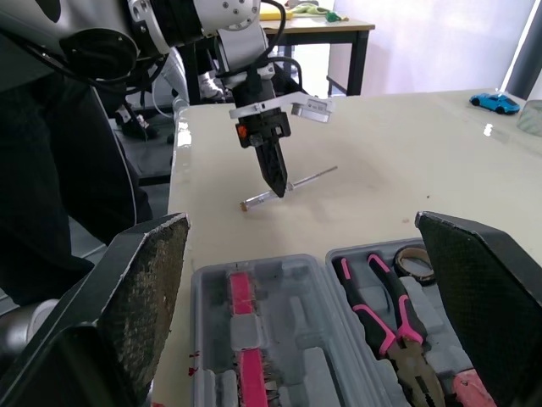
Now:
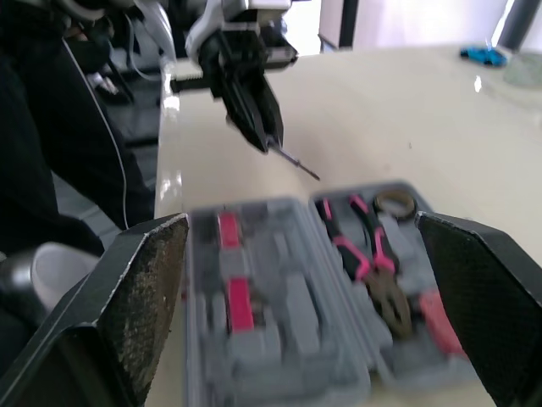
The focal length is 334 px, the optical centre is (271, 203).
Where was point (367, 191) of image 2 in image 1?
[387, 249]
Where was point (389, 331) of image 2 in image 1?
out of view
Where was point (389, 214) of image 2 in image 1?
[412, 277]
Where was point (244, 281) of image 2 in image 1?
[257, 352]
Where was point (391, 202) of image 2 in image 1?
[414, 262]
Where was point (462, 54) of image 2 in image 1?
[473, 102]
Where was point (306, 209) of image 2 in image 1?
[323, 269]
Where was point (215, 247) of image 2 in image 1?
[226, 311]
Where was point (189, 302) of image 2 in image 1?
[197, 378]
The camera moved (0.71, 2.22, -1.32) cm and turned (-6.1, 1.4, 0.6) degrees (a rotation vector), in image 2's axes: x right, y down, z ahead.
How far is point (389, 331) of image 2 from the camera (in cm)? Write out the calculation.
In image 1: out of view, so can't triangulate
Depth ≈ 24.0 cm
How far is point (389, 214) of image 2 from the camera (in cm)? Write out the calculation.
In image 1: (412, 277)
Lens distortion: small
With the camera's turn undone = (412, 277) rotated by (6.1, -1.4, -0.6) degrees = (401, 238)
Disparity in y = 238 - 214 = 24 px
Pixels from centre = 238 - 203 = 35 px
Depth = (focal length · move down - pixels from centre · move ahead) / disparity = (334 · 2.22 - 35 · (-1.32)) / 24 = (741.48 - (-46.2)) / 24 = 787.68 / 24 = 32.8 cm
